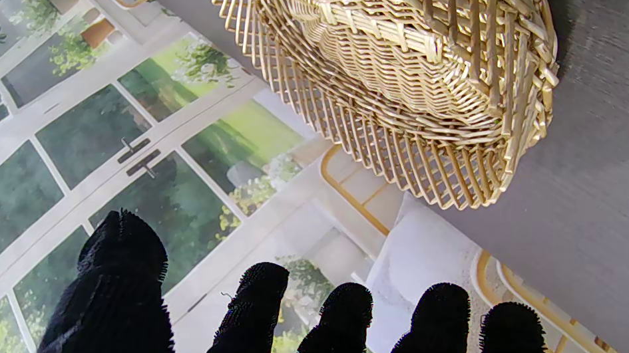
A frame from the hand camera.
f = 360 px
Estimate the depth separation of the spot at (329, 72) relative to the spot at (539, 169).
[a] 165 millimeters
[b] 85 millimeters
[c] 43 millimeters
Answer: [b] 85 millimeters
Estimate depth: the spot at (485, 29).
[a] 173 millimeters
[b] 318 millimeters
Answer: [a] 173 millimeters
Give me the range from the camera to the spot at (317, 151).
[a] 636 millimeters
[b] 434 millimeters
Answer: [a] 636 millimeters
